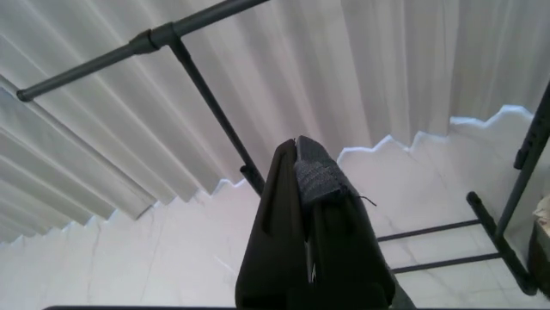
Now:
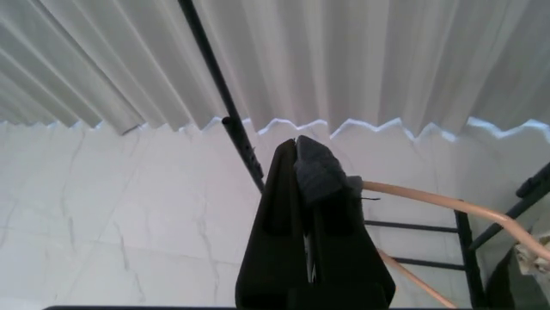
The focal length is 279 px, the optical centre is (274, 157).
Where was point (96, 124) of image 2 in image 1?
[110, 215]
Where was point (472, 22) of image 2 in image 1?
[421, 41]
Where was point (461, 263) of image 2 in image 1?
[495, 250]
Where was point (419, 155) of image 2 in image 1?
[419, 162]
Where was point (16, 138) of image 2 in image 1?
[33, 249]
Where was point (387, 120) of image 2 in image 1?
[379, 139]
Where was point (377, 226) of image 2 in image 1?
[404, 237]
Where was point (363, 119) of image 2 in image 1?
[357, 144]
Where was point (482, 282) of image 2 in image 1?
[522, 264]
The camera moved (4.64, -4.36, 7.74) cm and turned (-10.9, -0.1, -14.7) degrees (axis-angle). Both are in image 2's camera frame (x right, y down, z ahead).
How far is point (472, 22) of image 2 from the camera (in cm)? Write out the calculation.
In image 1: (421, 41)
Lens distortion: small
With the camera's turn undone = (421, 41) rotated by (10.9, 0.1, 14.7) degrees = (469, 20)
Shift in x = 469 - 472 = -3 px, too small to triangulate
Estimated depth ≈ 94.1 cm
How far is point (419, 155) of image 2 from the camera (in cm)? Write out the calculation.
In image 1: (419, 162)
Lens distortion: small
With the camera's turn undone = (419, 162) rotated by (10.9, 0.1, 14.7) degrees = (421, 146)
Shift in y = 146 - 155 = -9 px, too small to triangulate
Estimated depth ≈ 132.8 cm
